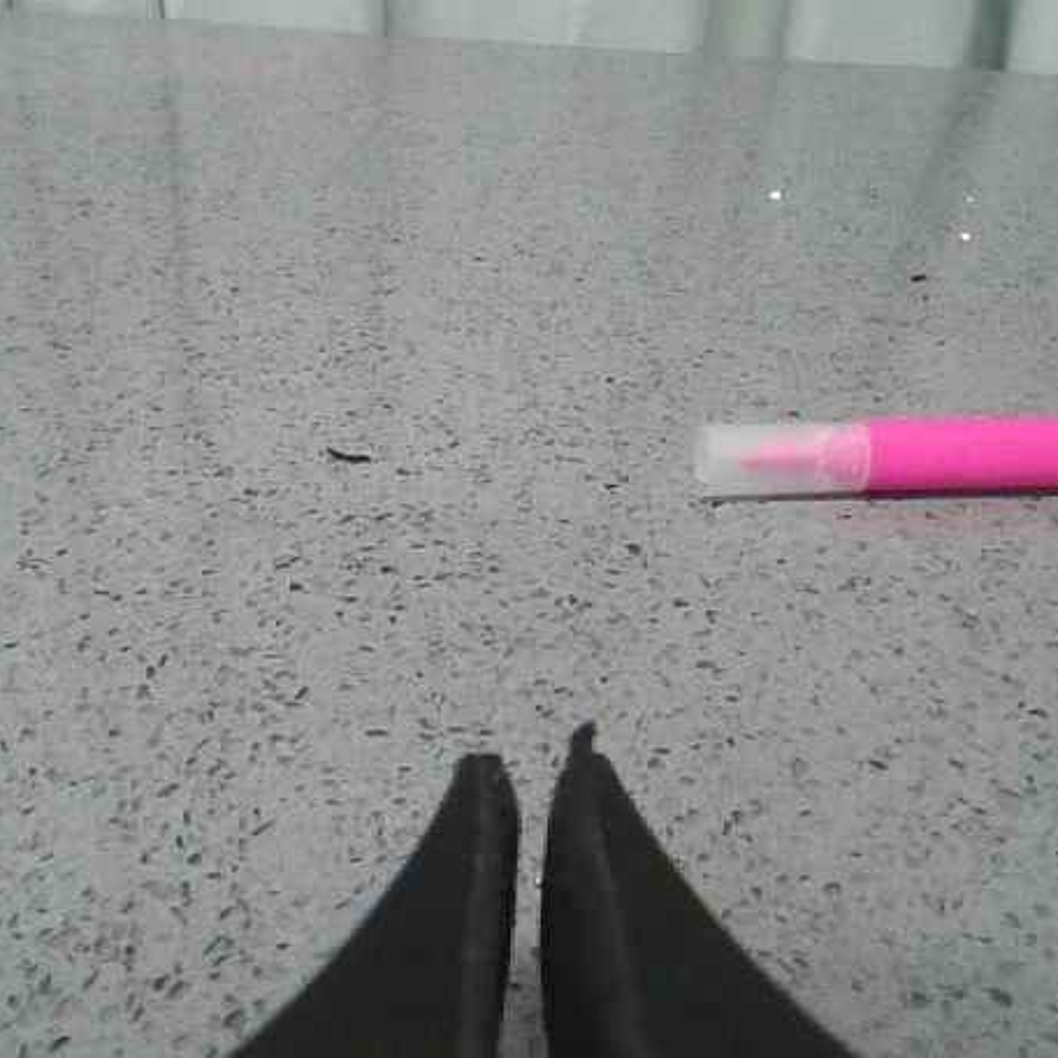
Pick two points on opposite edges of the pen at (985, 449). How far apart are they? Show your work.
True size ≈ 1.5 cm
Edge pixels: (985, 418), (986, 490)
Size in pixels = √((986 - 985)² + (490 - 418)²) = 72 px
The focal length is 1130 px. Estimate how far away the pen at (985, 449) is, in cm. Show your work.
Depth = focal length × true size / size in pixels = 1130 × 1.5 / 72 = 23.5 cm
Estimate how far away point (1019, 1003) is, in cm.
14.7
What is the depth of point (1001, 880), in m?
0.162
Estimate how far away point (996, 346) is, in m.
0.311
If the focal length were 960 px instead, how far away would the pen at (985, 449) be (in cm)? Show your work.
Depth = focal length × true size / size in pixels = 960 × 1.5 / 72 = 20.0 cm
